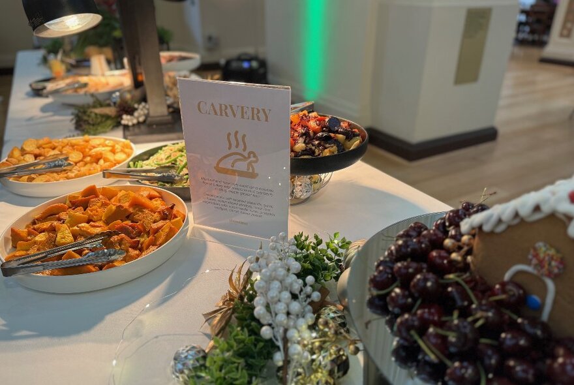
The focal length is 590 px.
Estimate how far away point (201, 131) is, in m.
0.92
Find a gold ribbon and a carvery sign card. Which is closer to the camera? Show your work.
Gold ribbon: pixel (227, 303), depth ≈ 76.7 cm
Carvery sign card: pixel (237, 154), depth ≈ 91.0 cm
Comparison: 76.7 < 91.0
Closer to the camera: gold ribbon
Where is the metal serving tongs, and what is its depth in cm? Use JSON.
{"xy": [145, 174], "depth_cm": 109.4}
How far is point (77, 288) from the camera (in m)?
0.83
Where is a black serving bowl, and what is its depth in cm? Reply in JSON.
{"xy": [331, 159], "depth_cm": 97.6}
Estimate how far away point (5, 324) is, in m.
0.80
